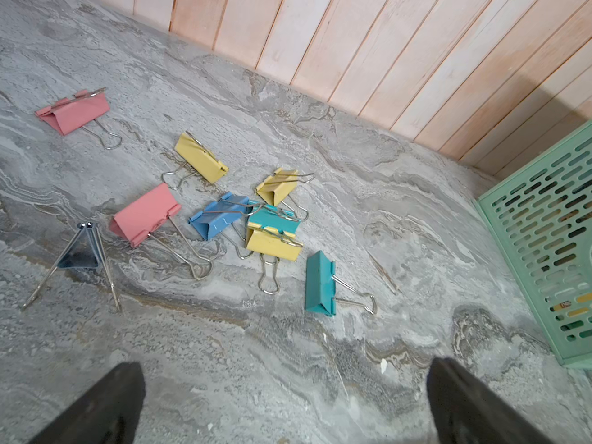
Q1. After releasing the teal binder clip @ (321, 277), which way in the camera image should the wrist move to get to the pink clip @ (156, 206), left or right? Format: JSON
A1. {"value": "left"}

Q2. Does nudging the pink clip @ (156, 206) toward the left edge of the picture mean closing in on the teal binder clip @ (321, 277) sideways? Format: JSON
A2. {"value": "no"}

